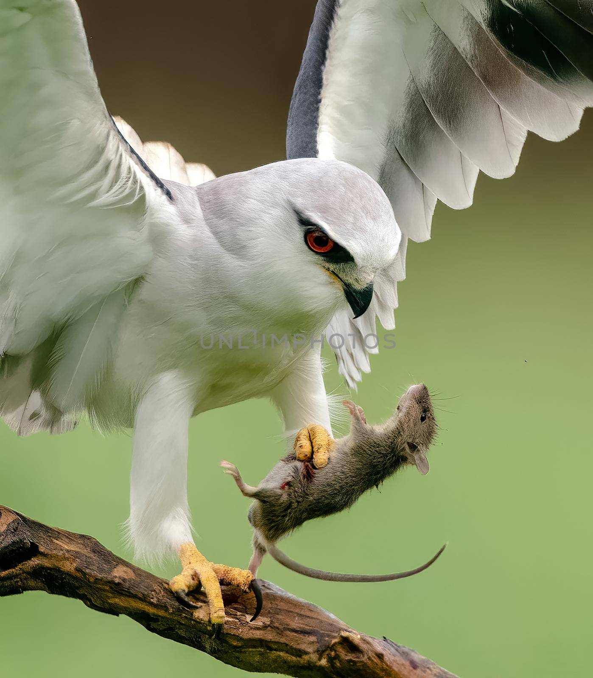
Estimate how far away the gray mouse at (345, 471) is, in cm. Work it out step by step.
Endpoints: (220, 465), (429, 465)
Real span ≈ 6.8 cm
Span in pixels = 429 - 220 = 209 px
Focal length ≈ 14490 px
Depth = focal length × real span / span in pixels = 14490 × 6.8 / 209 = 471.4 cm
